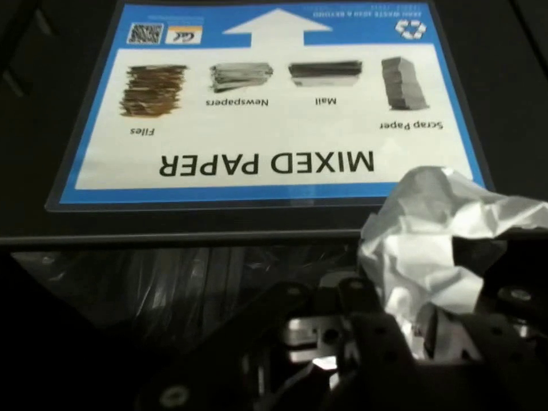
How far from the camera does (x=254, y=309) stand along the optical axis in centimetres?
11.4

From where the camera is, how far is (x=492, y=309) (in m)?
0.11

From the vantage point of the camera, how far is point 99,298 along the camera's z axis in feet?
1.48

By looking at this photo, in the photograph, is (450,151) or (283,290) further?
(450,151)

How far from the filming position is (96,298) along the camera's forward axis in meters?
0.45

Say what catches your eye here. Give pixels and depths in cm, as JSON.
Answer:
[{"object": "crumpled paper wad", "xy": [420, 251], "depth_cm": 13.4}, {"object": "MIXED PAPER sign", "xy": [268, 136], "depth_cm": 30.7}]

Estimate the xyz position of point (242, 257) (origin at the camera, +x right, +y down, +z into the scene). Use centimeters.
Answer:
(-4.8, 8.2, 66.9)

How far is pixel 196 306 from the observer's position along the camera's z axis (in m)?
0.63

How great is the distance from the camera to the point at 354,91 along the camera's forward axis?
329 mm

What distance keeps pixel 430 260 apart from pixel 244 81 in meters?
0.25

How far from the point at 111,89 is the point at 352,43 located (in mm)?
203

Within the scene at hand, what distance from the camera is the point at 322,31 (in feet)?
1.22

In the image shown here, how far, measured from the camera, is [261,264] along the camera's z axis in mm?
662

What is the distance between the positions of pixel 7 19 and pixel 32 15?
5.1cm

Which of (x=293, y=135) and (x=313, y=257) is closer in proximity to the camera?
(x=293, y=135)

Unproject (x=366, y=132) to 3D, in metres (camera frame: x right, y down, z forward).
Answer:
(0.069, -0.054, 0.305)

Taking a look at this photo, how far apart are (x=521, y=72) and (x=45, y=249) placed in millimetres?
383

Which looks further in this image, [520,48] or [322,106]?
[520,48]
